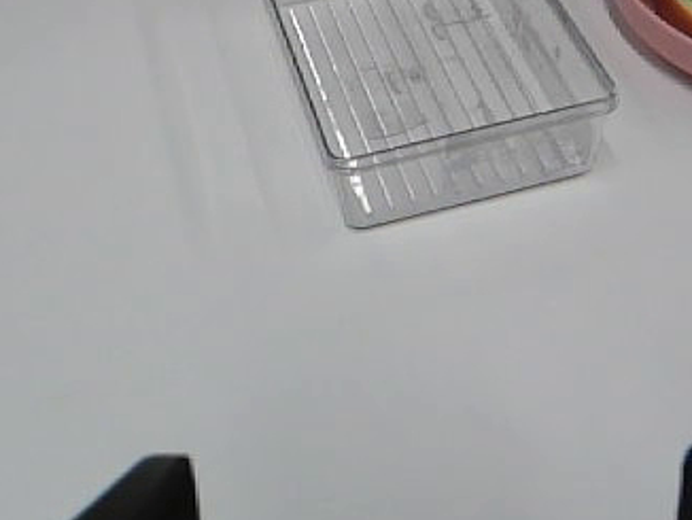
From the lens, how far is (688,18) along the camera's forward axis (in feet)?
1.723

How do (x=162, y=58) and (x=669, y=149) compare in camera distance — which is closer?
(x=669, y=149)

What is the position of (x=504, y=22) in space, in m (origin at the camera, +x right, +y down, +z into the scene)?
(0.086, -0.129, 0.562)

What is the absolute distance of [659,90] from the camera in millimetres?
523

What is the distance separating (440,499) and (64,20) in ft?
1.153

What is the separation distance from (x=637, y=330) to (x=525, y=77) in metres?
0.165

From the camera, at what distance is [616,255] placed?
456 millimetres

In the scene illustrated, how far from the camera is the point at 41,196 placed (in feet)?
1.649

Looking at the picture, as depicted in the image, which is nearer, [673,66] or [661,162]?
[661,162]

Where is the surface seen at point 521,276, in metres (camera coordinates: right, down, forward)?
(0.077, 0.007, 0.453)

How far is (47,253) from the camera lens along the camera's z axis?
0.479 meters

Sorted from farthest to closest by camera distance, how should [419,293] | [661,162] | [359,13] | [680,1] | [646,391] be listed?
[359,13], [680,1], [661,162], [419,293], [646,391]

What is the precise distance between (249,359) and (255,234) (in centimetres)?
6.8

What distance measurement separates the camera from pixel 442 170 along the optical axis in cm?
45.9

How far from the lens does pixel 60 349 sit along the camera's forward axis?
0.445 meters

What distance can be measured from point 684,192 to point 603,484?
6.29 inches

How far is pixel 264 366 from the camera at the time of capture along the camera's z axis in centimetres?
43.3

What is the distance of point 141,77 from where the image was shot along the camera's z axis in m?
0.553

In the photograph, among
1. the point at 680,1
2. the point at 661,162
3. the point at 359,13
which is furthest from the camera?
the point at 359,13

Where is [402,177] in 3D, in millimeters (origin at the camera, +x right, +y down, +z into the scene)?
(25, -36, 455)

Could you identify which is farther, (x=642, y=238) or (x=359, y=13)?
(x=359, y=13)

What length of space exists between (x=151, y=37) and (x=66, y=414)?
0.770 ft

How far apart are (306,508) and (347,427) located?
3.6 cm
